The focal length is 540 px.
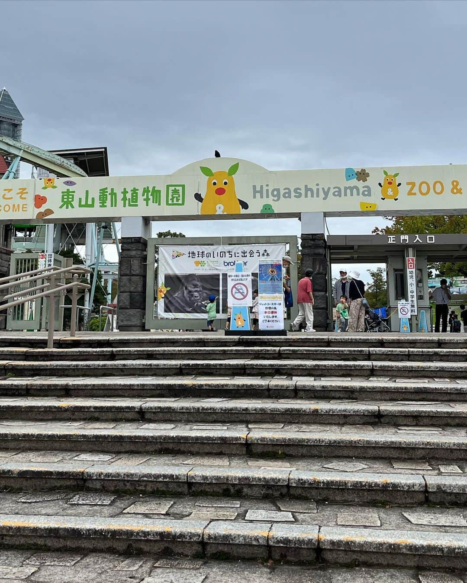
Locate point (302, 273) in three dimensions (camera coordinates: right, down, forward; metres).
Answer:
(1.80, -0.48, 14.17)

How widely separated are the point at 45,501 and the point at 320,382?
3.20 meters

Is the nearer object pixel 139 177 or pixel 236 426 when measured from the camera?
pixel 236 426

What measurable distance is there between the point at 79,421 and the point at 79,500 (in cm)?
149

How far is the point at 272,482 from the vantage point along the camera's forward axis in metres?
4.17

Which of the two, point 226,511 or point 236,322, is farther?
point 236,322

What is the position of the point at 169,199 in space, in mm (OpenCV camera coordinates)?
(-1730, -2468, 14509)

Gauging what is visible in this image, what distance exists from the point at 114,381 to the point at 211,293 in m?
7.76

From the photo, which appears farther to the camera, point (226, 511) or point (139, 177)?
point (139, 177)

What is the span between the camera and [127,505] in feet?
13.4

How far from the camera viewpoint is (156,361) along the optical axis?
23.7ft

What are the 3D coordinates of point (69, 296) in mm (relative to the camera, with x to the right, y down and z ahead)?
(-3003, 99, 9900)

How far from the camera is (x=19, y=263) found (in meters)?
16.0

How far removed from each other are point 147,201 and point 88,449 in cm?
1035

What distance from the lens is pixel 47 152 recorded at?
139 ft

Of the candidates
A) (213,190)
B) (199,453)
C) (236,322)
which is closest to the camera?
(199,453)

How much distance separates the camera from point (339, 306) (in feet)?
51.4

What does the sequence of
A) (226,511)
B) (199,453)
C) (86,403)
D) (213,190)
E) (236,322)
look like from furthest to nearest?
(213,190) → (236,322) → (86,403) → (199,453) → (226,511)

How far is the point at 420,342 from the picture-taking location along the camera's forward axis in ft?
25.5

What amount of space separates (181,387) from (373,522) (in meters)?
2.97

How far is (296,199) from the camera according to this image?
46.3 ft

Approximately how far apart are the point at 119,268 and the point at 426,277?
8644mm

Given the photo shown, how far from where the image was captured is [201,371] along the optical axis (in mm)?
6953
